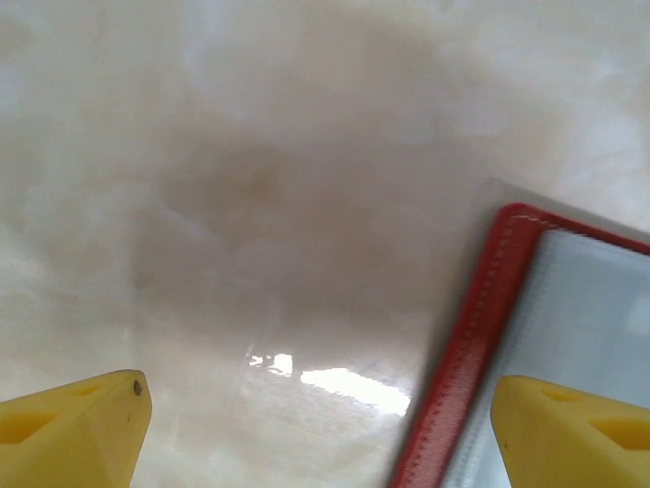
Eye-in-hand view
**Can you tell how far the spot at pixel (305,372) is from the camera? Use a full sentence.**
From where the picture was taken, the spot at pixel (305,372) is about 11.8 centimeters away.

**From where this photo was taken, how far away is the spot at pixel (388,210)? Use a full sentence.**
The camera's distance to the spot at pixel (388,210) comes out to 11.0 centimeters.

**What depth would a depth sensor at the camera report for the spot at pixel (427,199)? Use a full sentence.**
From the lens, the spot at pixel (427,199) is about 11.0 centimeters away.

